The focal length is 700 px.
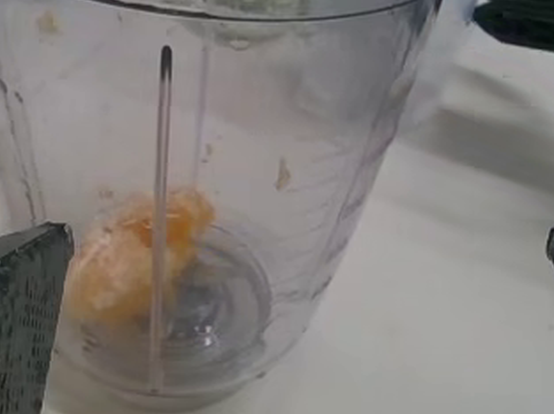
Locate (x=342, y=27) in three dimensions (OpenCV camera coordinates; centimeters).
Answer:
(1.4, -3.8, 14.5)

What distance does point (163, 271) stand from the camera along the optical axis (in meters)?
0.184

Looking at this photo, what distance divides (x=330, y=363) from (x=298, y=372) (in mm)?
14

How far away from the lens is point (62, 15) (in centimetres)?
12.8

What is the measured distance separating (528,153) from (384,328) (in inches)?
7.24

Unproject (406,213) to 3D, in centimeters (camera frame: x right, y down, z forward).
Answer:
(6.4, 0.3, 35.2)

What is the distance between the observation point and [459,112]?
0.440 meters

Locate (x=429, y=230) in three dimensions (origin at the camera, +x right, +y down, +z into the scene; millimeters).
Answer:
(74, 12, 344)

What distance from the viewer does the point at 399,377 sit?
270mm

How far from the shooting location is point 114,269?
0.604 ft

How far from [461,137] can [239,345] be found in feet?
0.790

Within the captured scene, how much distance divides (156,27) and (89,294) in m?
0.094

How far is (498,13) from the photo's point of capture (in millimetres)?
402

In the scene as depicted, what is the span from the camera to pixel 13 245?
8.2 cm

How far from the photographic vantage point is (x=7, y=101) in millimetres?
149

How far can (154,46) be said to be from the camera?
130 mm

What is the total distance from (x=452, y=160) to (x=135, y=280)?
0.256 metres
